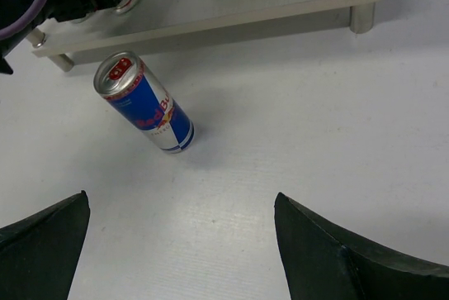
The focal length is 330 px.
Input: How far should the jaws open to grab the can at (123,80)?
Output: 4.9 cm
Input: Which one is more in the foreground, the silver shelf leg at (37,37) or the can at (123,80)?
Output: the can
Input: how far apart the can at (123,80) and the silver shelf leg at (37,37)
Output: 29.5 cm
